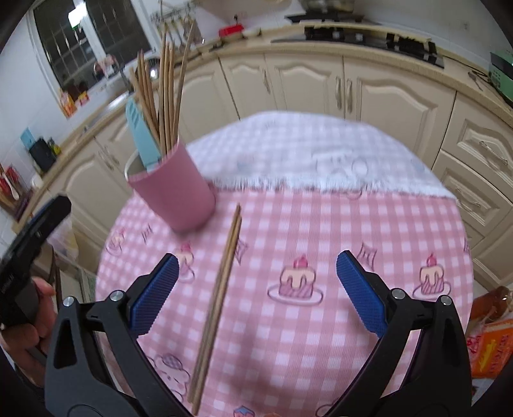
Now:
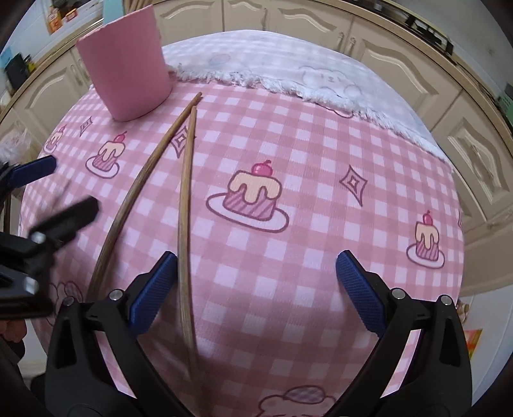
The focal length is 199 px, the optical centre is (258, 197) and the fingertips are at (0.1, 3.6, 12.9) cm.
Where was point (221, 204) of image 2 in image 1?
[278, 293]
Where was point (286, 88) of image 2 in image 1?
[306, 184]
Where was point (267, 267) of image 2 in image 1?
[313, 326]
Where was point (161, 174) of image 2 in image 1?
[231, 277]
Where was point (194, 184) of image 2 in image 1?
[256, 282]
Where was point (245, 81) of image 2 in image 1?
[272, 185]
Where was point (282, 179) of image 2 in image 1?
[315, 267]
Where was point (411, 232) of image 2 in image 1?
[416, 277]
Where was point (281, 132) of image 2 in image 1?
[309, 228]
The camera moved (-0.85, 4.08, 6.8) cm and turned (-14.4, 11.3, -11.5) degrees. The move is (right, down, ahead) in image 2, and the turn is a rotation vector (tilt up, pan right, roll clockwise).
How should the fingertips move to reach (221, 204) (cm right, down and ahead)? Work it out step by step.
Same point in image 1: (278, 293)
Lens distortion: too large to triangulate
Depth by eye ≈ 12.9 cm
Right of the camera = (x - centre x) × depth / focal length = (221 - 258) × 12.9 / 199 = -2.4 cm
Down from the camera = (y - centre y) × depth / focal length = (204 - 197) × 12.9 / 199 = 0.5 cm
Offset = (right, down, depth) - fingertips = (-2.4, 0.5, 12.9) - (0.1, 3.6, 12.9) = (-2.5, -3.1, 0.0) cm
Would closing now pinch that exact spot? no
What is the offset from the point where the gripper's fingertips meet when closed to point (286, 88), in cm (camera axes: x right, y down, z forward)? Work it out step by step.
Same point in image 1: (306, 184)
Lens distortion: too large to triangulate
Depth by eye ≈ 18.2 cm
Right of the camera ≈ 2.9 cm
Down from the camera ≈ -11.3 cm
Offset = (right, down, depth) - fingertips = (2.9, -11.3, 18.2) - (0.1, 3.6, 12.9) = (2.8, -14.9, 5.3) cm
Would closing now pinch that exact spot? no
